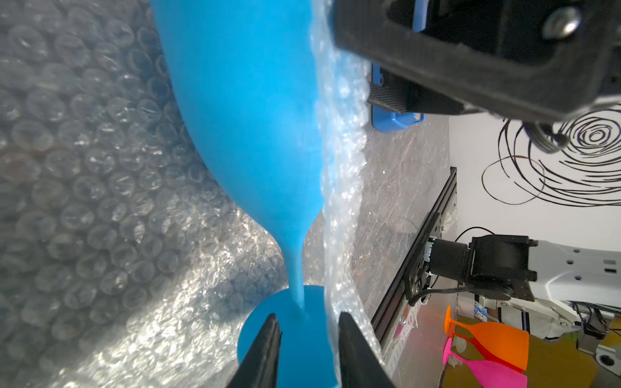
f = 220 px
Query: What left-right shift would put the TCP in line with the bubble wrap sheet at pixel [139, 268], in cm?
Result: 7.9 cm to the left
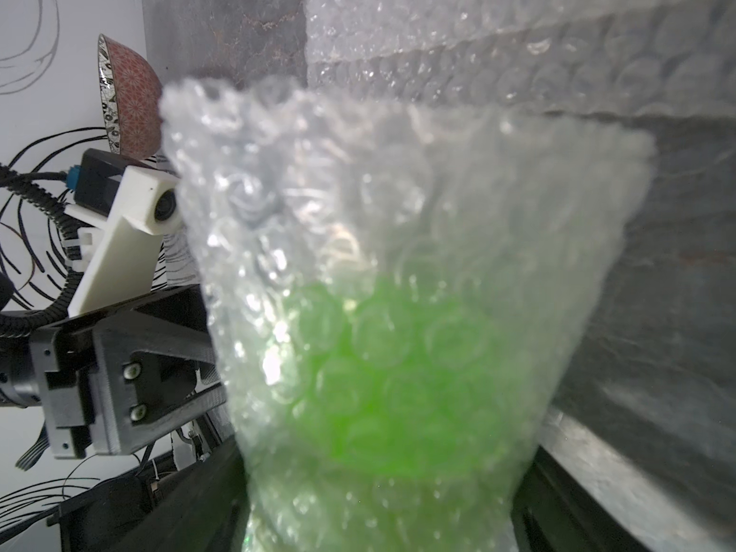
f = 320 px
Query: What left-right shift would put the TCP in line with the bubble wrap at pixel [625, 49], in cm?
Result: 6.0 cm to the right
